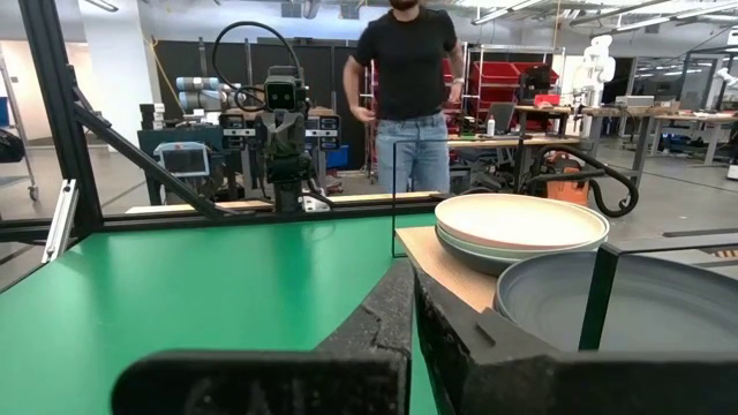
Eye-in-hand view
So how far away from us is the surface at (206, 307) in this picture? Approx. 432 millimetres.
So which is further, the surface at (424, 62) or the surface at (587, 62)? The surface at (587, 62).
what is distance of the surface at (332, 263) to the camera Approx. 551 millimetres.
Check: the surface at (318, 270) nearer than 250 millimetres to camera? No.
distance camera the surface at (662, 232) Approx. 2842 millimetres.
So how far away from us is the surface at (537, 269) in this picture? Approx. 340 millimetres.
